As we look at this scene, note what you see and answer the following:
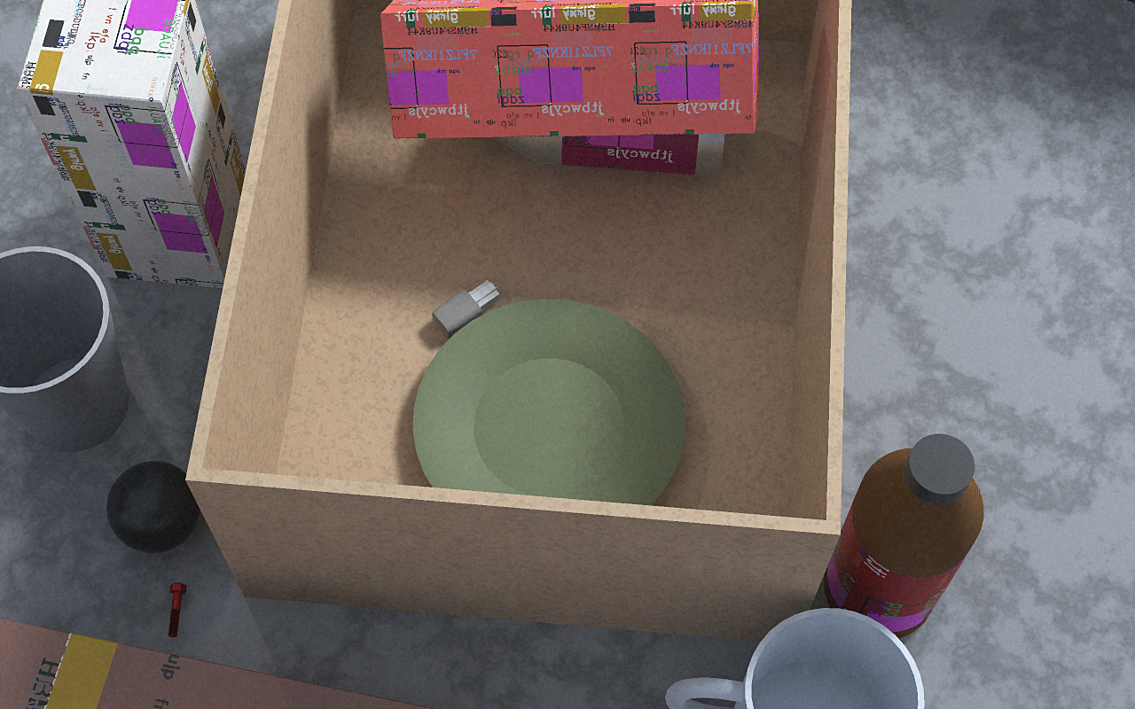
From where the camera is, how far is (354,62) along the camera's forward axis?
1.118 m

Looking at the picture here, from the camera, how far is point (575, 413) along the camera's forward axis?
3.307 feet

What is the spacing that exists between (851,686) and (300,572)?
0.297 meters

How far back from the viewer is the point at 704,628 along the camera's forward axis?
946 mm

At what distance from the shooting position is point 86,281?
3.100ft

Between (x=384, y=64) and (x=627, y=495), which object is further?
(x=384, y=64)

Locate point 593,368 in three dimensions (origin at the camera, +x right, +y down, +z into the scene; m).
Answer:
(0.015, 0.008, 1.020)

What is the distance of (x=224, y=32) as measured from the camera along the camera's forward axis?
1.131 m

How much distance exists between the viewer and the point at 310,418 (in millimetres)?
1010

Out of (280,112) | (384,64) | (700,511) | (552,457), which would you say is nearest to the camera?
(700,511)

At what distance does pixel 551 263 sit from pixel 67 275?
0.913ft

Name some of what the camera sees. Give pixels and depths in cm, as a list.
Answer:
- plug (464, 308): 102.5 cm
- bolt (176, 607): 95.7 cm

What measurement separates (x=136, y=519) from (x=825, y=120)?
42.5 cm

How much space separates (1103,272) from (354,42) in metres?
0.483

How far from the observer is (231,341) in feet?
2.813

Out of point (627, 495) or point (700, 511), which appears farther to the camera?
point (627, 495)

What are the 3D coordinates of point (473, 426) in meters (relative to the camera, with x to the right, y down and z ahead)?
(-0.053, 0.041, 1.004)

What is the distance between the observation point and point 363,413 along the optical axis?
3.320 ft
